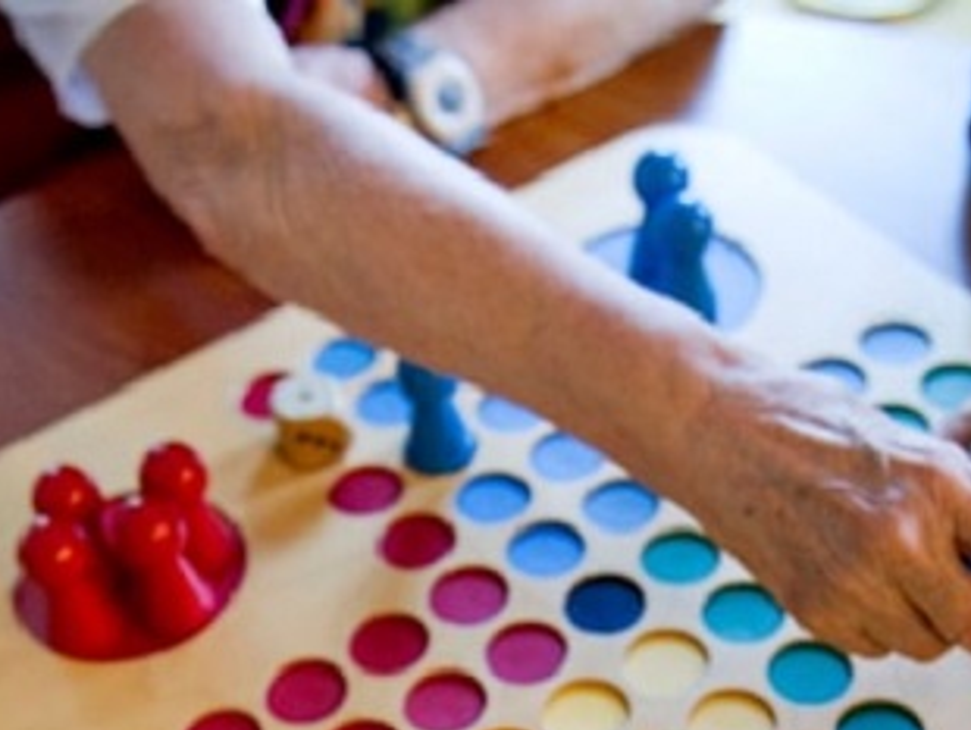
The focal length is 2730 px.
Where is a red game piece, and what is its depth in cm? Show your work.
Pixel: (70, 590)
Endpoints: (39, 518), (101, 659)
Size in the image = √((101 - 39)² + (659 - 518)²) = 154 px
Physical size ≈ 5.1 cm
Depth = focal length · physical size / size in the image = 2730 · 5.1 / 154 = 90.4 cm
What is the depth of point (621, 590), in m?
0.912
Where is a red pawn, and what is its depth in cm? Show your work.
Pixel: (164, 571)
Endpoints: (133, 499), (189, 634)
Size in the image = √((189 - 133)² + (634 - 499)²) = 146 px
Physical size ≈ 4.8 cm
Depth = focal length · physical size / size in the image = 2730 · 4.8 / 146 = 89.8 cm
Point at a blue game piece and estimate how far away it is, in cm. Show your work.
Pixel: (656, 198)
Endpoints: (643, 286), (665, 151)
Size in the image = √((665 - 643)² + (286 - 151)²) = 137 px
Physical size ≈ 4.9 cm
Depth = focal length · physical size / size in the image = 2730 · 4.9 / 137 = 97.6 cm
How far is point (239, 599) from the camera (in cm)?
92.7
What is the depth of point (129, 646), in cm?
91.6
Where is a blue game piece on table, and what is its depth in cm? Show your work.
Pixel: (433, 424)
Endpoints: (418, 365), (446, 474)
Size in the image = √((446 - 418)² + (474 - 365)²) = 113 px
Physical size ≈ 3.9 cm
Depth = focal length · physical size / size in the image = 2730 · 3.9 / 113 = 94.2 cm
